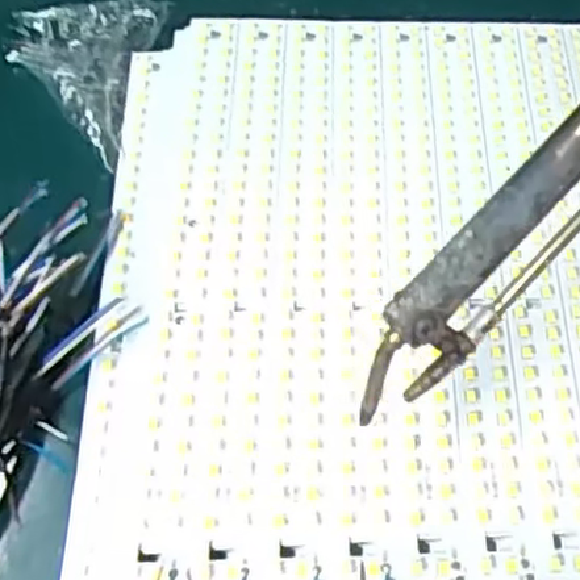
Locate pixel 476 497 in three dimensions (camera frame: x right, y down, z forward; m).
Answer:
(0.051, 0.057, 0.239)

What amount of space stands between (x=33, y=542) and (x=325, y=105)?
16.7 cm

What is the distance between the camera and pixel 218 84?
12.46 inches

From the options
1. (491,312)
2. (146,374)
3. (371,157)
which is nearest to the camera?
(491,312)

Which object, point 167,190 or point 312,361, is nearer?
point 312,361

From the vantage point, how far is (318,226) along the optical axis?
0.284 meters

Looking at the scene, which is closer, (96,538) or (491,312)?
(491,312)

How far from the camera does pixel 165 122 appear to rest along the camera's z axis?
1.059 feet

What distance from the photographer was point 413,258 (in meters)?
0.276

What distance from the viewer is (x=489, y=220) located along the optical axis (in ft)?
0.658

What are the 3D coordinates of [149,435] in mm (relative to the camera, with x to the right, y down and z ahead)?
(-38, 40, 255)

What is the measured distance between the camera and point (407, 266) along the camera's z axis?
0.276 metres

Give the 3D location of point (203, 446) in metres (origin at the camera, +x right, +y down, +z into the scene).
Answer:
(-0.023, 0.043, 0.251)

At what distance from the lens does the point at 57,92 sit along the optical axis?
0.329 metres

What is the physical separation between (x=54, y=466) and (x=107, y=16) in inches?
7.00

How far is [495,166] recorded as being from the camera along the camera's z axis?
0.962ft

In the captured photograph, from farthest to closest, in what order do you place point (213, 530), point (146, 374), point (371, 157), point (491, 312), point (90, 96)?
point (90, 96), point (371, 157), point (146, 374), point (213, 530), point (491, 312)

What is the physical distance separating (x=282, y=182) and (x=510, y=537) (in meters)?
0.134

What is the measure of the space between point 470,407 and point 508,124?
0.109 metres

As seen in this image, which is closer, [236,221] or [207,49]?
[236,221]

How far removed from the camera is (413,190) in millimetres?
291

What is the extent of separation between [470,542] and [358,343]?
6.5 centimetres

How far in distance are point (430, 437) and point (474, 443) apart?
12 mm
